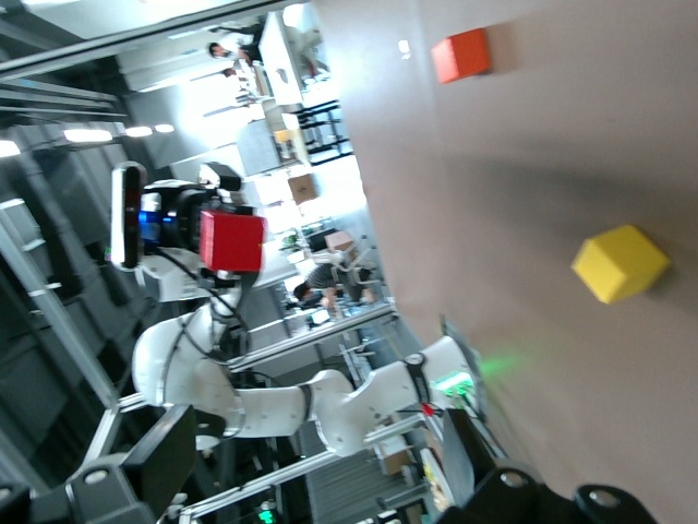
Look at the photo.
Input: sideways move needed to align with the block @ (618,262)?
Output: Right: 258 millimeters.
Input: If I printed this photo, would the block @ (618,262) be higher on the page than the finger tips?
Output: Yes.
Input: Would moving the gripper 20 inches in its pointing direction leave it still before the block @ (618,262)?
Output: No.
